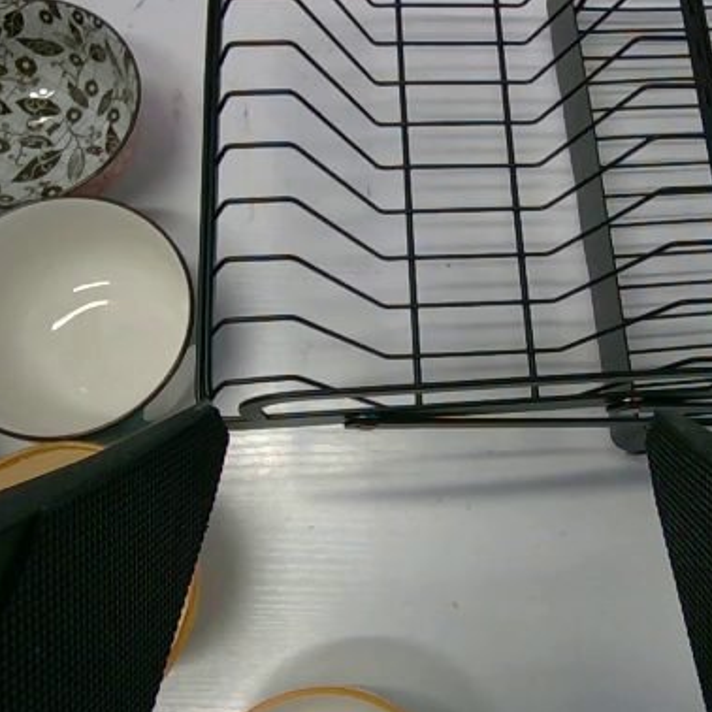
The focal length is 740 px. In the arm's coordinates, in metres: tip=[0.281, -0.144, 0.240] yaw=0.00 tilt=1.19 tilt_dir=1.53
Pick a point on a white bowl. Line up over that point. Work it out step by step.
White bowl: at (61, 309)
Going straight down, the gripper lands at: (404, 508)
Error right in the picture ~ -0.175 m
Error up in the picture ~ 0.091 m
Picture right, in the arm's axes = (cos(yaw), sin(yaw)) = (cos(0.00), sin(0.00)) = (1.000, 0.000)
Picture up, in the arm's axes = (-sin(yaw), cos(yaw)) = (0.000, 1.000)
Move = error right * picture right + error up * picture up = -0.175 * (1.000, 0.000) + 0.091 * (0.000, 1.000) = (-0.175, 0.091) m
Target = tip + move = (0.281, -0.144) + (-0.175, 0.091) = (0.106, -0.053) m
Distance to move = sqrt((-0.175)**2 + 0.091**2) = 0.197 m
Lined up to begin with (within 0.02 m)? 0.197 >= 0.02, so no
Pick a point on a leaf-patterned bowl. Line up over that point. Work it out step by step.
Leaf-patterned bowl: at (16, 98)
Going straight down, the gripper lands at: (404, 508)
Error right in the picture ~ -0.220 m
Error up in the picture ~ 0.211 m
Picture right, in the arm's axes = (cos(yaw), sin(yaw)) = (cos(0.00), sin(0.00)) = (1.000, 0.000)
Picture up, in the arm's axes = (-sin(yaw), cos(yaw)) = (0.000, 1.000)
Move = error right * picture right + error up * picture up = -0.220 * (1.000, 0.000) + 0.211 * (0.000, 1.000) = (-0.220, 0.211) m
Target = tip + move = (0.281, -0.144) + (-0.220, 0.211) = (0.061, 0.067) m
Distance to move = sqrt((-0.220)**2 + 0.211**2) = 0.305 m
Lined up to begin with (within 0.02 m)? 0.305 >= 0.02, so no
